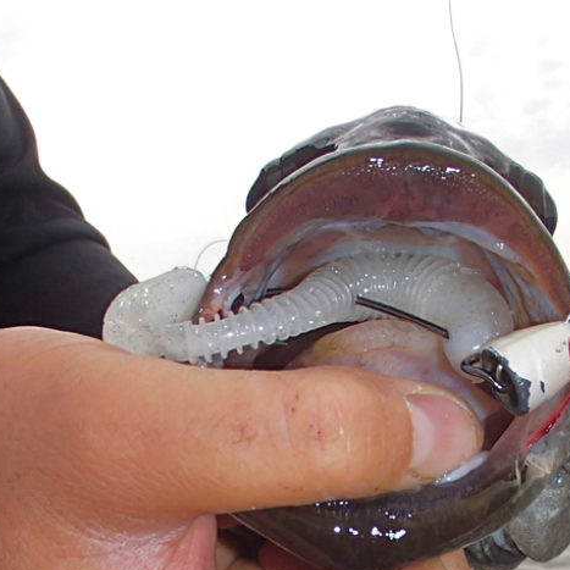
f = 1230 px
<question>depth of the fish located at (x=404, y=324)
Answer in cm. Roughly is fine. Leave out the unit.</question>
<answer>24</answer>
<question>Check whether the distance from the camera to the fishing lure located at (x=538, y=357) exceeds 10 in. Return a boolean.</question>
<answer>false</answer>
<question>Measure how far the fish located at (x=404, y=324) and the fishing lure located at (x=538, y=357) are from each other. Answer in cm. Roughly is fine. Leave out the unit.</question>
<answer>4</answer>
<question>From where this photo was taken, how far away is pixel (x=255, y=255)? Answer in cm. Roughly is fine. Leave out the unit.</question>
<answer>23</answer>
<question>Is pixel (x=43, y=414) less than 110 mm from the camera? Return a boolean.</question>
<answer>false</answer>
